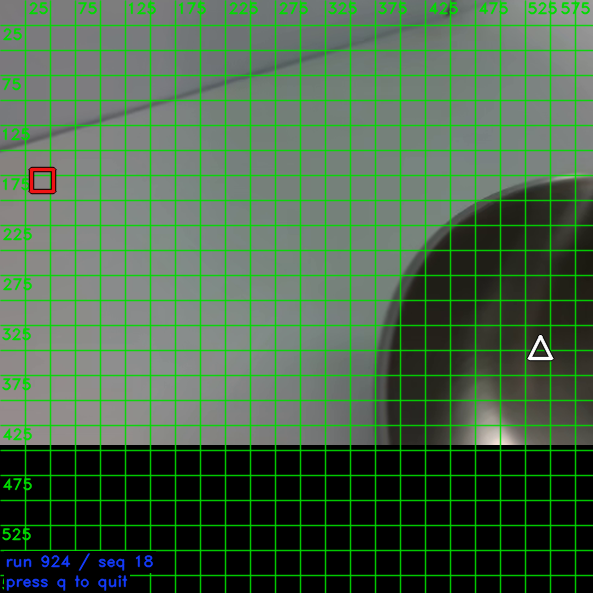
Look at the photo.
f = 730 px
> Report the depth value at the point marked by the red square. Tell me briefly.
Close to 35.2cm.
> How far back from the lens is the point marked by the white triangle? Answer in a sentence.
It's 28.9cm away.
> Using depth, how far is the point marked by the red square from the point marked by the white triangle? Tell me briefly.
Somewhere around 23.6cm.
